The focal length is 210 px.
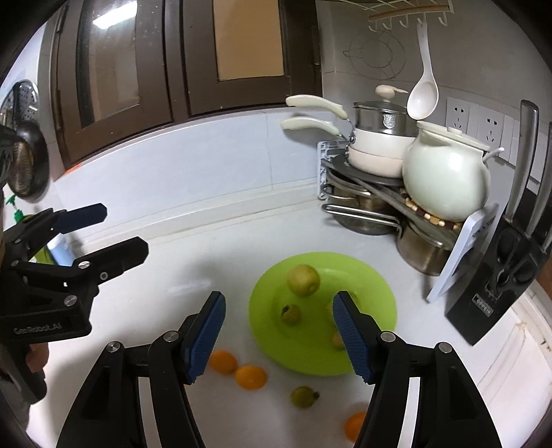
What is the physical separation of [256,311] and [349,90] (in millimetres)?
526

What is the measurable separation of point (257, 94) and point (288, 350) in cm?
53.8

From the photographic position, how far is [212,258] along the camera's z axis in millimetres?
410

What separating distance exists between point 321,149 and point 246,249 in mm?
290

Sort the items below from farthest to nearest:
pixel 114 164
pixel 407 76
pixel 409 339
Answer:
pixel 114 164
pixel 407 76
pixel 409 339

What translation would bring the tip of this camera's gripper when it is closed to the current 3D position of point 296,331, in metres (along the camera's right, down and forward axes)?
(0.023, 0.093, 0.142)

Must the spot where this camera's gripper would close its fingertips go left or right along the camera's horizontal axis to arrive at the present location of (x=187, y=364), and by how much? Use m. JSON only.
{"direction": "left", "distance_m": 0.035}

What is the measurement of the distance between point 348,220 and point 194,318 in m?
0.407

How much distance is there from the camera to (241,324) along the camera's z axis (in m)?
0.289

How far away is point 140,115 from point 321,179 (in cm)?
49.3

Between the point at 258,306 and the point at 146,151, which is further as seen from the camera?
the point at 146,151

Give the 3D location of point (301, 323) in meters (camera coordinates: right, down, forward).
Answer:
(0.031, 0.122, 0.281)

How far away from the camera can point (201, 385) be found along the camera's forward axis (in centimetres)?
21.0

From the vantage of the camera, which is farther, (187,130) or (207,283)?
(187,130)

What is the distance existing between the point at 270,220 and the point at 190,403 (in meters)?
0.417

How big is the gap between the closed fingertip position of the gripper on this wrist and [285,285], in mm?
211

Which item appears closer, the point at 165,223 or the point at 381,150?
the point at 381,150

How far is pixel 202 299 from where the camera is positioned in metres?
0.329

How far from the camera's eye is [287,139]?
1.544ft

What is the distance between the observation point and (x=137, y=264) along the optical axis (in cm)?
11.3

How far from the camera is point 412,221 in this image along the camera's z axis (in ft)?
1.067

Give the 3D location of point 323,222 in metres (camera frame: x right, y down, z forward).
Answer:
(0.101, -0.033, 0.488)

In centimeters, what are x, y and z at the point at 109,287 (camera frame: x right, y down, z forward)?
(-37.0, 11.1, 34.4)

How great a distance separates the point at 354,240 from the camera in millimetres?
429

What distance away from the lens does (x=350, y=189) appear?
1.270 feet

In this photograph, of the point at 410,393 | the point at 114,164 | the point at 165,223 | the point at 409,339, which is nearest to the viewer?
the point at 410,393

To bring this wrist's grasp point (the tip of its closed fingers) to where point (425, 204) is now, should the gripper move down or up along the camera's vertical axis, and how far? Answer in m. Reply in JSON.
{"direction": "up", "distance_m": 0.082}
